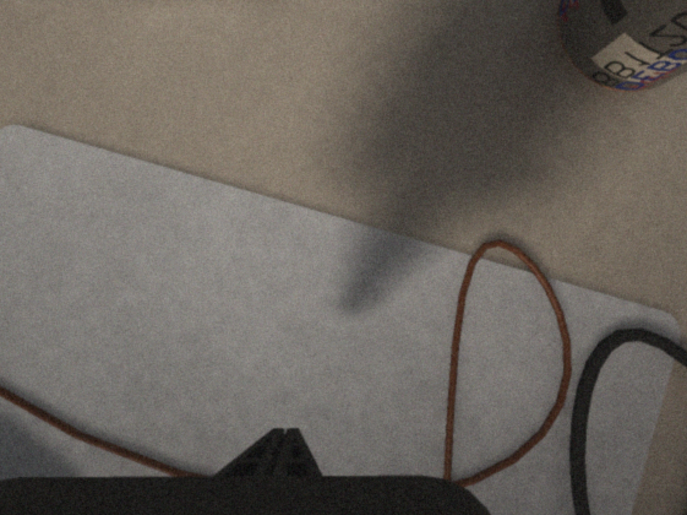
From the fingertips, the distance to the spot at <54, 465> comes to 0.121 meters.
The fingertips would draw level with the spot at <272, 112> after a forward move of 0.043 meters.
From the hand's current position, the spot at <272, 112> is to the left.
